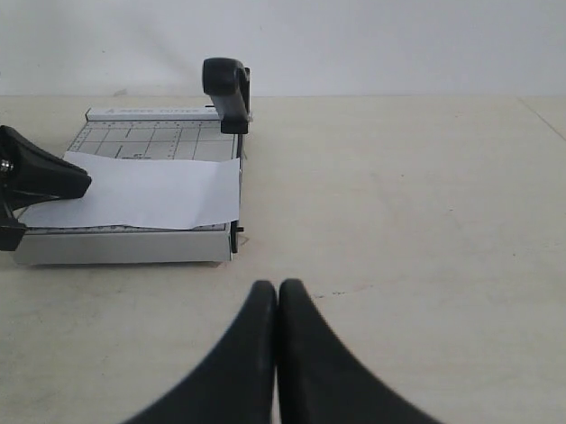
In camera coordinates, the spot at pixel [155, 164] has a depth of 43.9 cm.
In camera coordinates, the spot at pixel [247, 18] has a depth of 59.6 cm.
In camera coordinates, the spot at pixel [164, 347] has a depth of 32.3 cm.
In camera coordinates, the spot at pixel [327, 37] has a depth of 61.2 cm.
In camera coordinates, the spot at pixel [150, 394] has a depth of 29.6 cm.
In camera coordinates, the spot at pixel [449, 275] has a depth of 38.0 cm.
